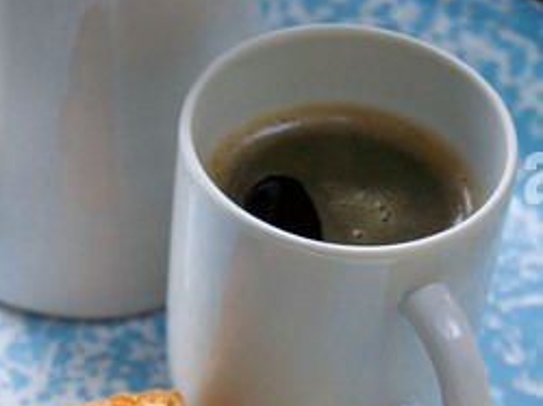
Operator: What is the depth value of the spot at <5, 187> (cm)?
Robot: Its depth is about 53.4 centimeters.
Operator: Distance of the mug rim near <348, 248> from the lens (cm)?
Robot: About 47.4 centimeters.
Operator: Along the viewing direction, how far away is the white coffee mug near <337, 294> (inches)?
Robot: About 19.0 inches.
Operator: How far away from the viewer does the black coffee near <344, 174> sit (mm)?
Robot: I'd estimate 528 millimeters.
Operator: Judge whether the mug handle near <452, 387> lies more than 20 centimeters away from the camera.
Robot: Yes
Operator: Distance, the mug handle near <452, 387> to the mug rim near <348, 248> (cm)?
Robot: The distance is about 4.3 centimeters.
